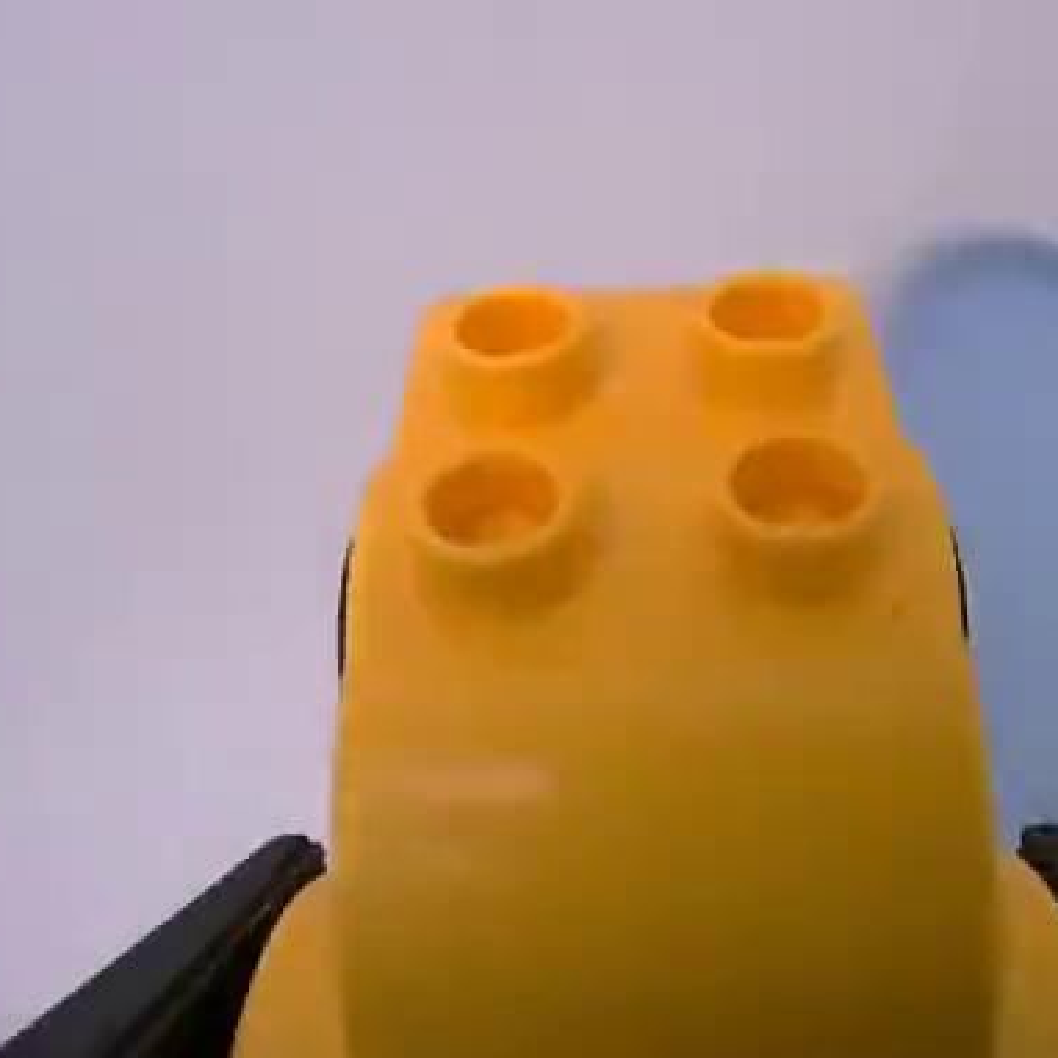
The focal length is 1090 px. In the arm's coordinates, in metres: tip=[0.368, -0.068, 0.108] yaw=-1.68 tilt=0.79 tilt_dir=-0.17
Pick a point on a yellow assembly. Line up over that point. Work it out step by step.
Yellow assembly: at (663, 649)
Where the gripper would land: (681, 892)
Error right in the image ≈ -0.003 m
Error up in the image ≈ 0.015 m
Image right, in the arm's axes = (cos(yaw), sin(yaw)) = (cos(-1.68), sin(-1.68)) = (-0.109, -0.994)
Image up, in the arm's axes = (-sin(yaw), cos(yaw)) = (0.994, -0.109)
Move = error right × image right + error up × image up = -0.003 × (-0.109, -0.994) + 0.015 × (0.994, -0.109) = (0.015, 0.001) m
Target = tip + move = (0.368, -0.068) + (0.015, 0.001) = (0.383, -0.067) m
Length of the move = √(0.015² + 0.001²) = 0.015 m
Lined up before moving (within 0.02 m)? 0.015 < 0.02, so yes
